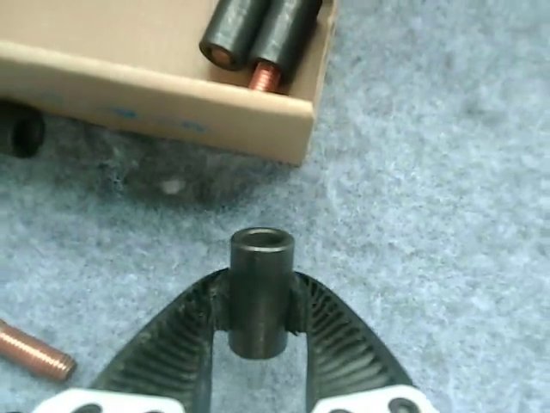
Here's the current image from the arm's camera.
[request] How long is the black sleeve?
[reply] approx. 38 mm
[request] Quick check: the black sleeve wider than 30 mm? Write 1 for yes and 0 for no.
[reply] 0
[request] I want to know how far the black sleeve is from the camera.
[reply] approx. 107 mm
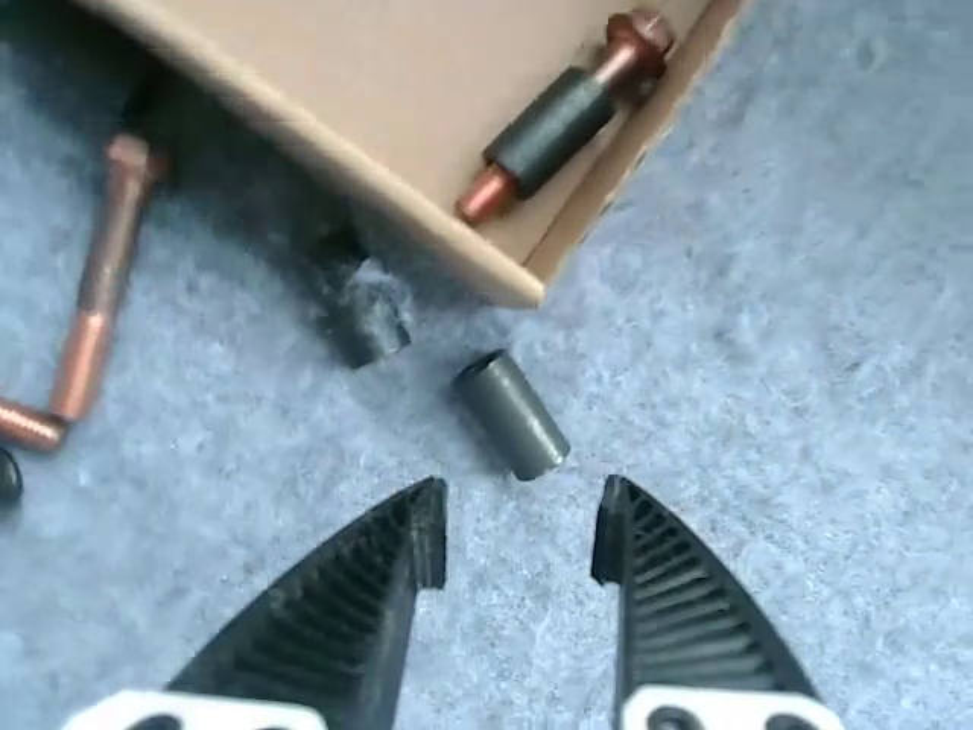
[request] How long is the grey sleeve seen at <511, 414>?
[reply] approx. 36 mm
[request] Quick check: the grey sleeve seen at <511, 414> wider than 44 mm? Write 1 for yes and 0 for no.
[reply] 0
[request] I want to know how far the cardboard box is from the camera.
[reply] approx. 136 mm
